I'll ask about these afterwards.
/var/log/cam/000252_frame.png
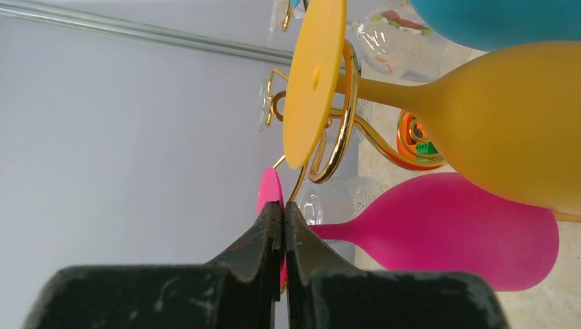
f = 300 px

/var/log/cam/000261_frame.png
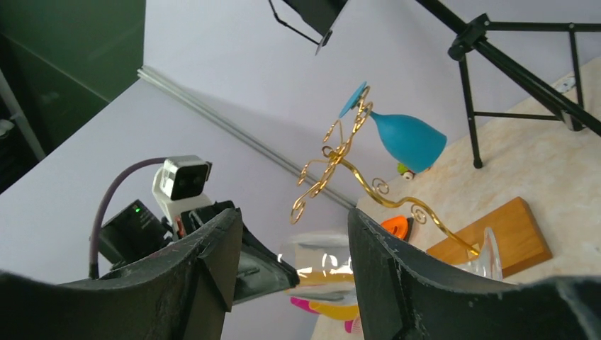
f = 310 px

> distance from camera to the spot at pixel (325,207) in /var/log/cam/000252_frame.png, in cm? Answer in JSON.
{"value_cm": 27.5}
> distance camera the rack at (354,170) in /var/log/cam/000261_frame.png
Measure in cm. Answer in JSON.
{"value_cm": 49.3}
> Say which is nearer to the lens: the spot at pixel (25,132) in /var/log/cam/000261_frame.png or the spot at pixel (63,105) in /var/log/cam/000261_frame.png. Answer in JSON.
{"value": "spot at pixel (63,105) in /var/log/cam/000261_frame.png"}
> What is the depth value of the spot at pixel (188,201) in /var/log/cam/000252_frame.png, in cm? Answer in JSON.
{"value_cm": 75.6}
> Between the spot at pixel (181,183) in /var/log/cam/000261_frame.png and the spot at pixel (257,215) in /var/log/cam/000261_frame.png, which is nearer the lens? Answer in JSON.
{"value": "spot at pixel (181,183) in /var/log/cam/000261_frame.png"}
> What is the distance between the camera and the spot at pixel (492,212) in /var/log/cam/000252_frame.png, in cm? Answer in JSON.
{"value_cm": 17.1}
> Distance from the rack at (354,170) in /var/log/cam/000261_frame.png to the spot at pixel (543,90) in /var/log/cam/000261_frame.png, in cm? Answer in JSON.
{"value_cm": 26.9}
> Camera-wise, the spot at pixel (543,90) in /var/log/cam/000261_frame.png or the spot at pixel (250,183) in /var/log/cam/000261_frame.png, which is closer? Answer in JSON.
{"value": "spot at pixel (543,90) in /var/log/cam/000261_frame.png"}
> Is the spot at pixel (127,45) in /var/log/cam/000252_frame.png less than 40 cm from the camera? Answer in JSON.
{"value": false}
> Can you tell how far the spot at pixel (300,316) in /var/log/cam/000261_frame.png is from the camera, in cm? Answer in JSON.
{"value_cm": 97.4}
